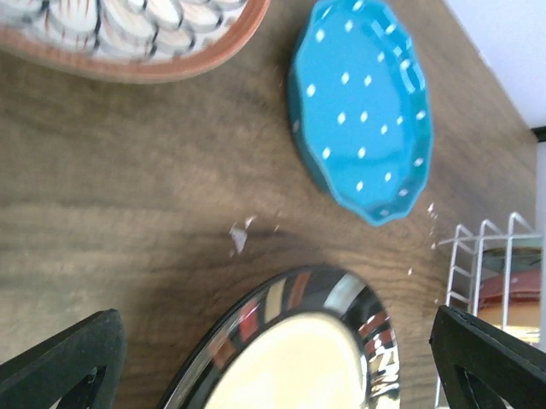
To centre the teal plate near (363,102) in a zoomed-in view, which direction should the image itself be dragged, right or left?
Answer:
left
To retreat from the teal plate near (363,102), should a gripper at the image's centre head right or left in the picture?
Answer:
left
